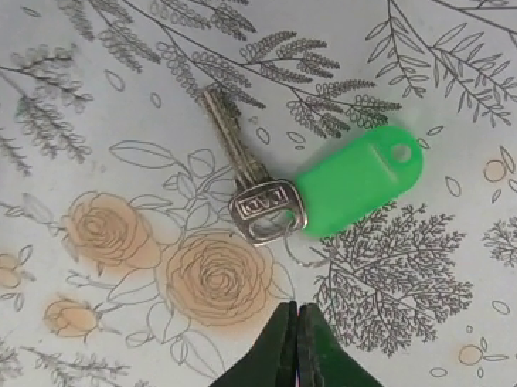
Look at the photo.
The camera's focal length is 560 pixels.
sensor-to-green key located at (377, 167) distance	17.1 centimetres
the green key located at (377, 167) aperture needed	2.1 centimetres
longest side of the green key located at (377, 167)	4.1 centimetres
